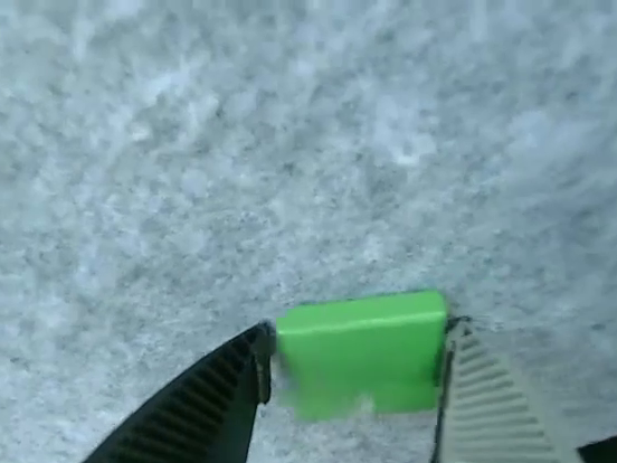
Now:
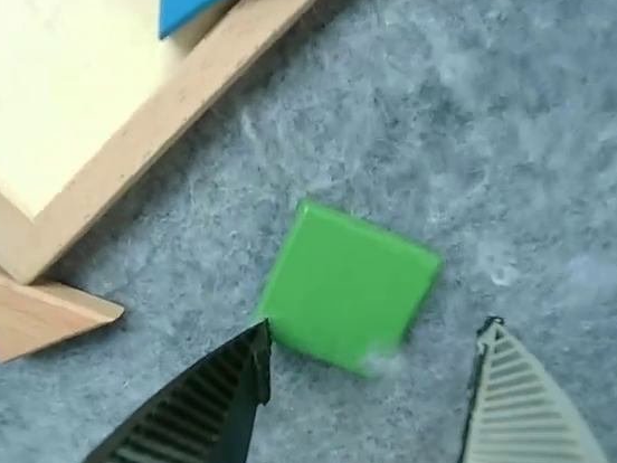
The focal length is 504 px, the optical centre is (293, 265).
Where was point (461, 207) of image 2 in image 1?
[352, 41]
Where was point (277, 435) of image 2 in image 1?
[148, 338]
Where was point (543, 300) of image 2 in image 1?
[474, 176]
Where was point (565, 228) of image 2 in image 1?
[513, 71]
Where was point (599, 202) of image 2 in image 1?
[572, 28]
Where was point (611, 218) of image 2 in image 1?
[587, 53]
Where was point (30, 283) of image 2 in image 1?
out of view
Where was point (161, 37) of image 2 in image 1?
out of view
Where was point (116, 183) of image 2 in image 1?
out of view
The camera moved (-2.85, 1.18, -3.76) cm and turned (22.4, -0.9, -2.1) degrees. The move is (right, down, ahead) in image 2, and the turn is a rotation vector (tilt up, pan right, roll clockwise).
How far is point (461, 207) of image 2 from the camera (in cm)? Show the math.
In image 1: (352, 41)
Lens distortion: small
Without the rotation = (352, 41) rotated by (-22.4, 0.9, 2.1) degrees = (359, 253)
Shift in x = 359 − 461 = -102 px
Pixels from centre = 359 − 293 = 66 px
Depth = (focal length × move right − pixels from centre × move ahead) / shift = (504 × (-2.85) − 66 × (-3.76)) / (-102) = (-1436.4 − (-248.16)) / (-102) = -1188.24 / (-102) = 11.6 cm
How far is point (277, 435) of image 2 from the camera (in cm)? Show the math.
In image 1: (148, 338)
Lens distortion: small
Without the rotation = (148, 338) rotated by (-22.4, 0.9, 2.1) degrees = (129, 556)
Shift in x = 129 − 277 = -148 px
Pixels from centre = 129 − 293 = -164 px
Depth = (focal length × move right − pixels from centre × move ahead) / shift = (504 × (-2.85) − (-164) × (-3.76)) / (-148) = (-1436.4 − 616.64) / (-148) = -2053.04 / (-148) = 13.9 cm
